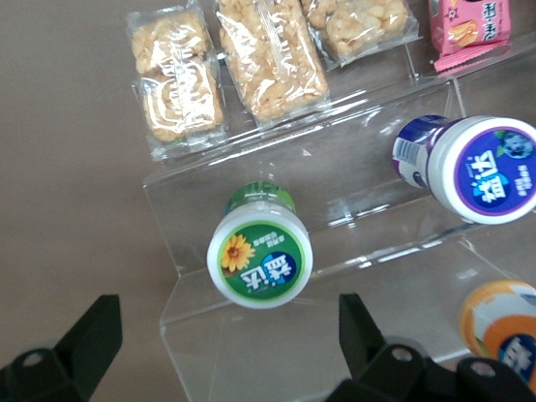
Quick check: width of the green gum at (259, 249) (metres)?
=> 0.054 metres
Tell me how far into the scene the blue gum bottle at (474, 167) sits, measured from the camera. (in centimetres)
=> 18.4 centimetres
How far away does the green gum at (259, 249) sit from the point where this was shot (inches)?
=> 7.5 inches
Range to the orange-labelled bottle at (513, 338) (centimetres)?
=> 17.7 centimetres
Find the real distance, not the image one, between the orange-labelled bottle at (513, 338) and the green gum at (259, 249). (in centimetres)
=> 12.9 centimetres
